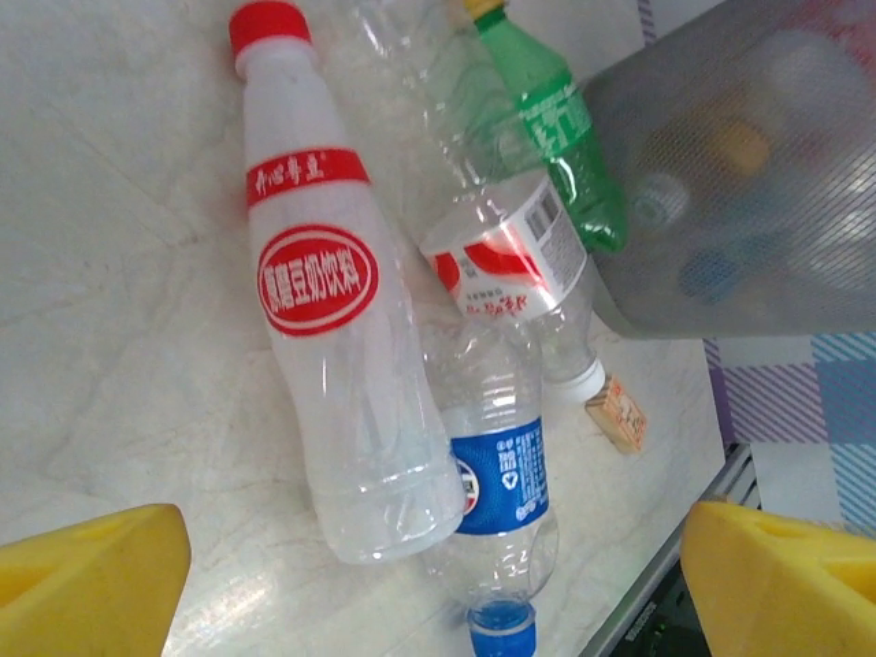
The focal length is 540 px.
The red-and-white label at x=290, y=171 is the target; the vertical direction the red oval label at x=318, y=270 needs to travel in the image is up.
Since the blue label at x=500, y=464 won't move, the red oval label at x=318, y=270 must go to the right in the image to meet it.
Horizontally, the red-and-white label at x=290, y=171 falls on this side of the gripper in the photo: left
In this photo, the way the blue label at x=500, y=464 must go, left or right, to reach the bottle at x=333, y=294 is left.
In image terms, the vertical direction the red-and-white label at x=290, y=171 must move to reach the blue label at x=500, y=464 is down.
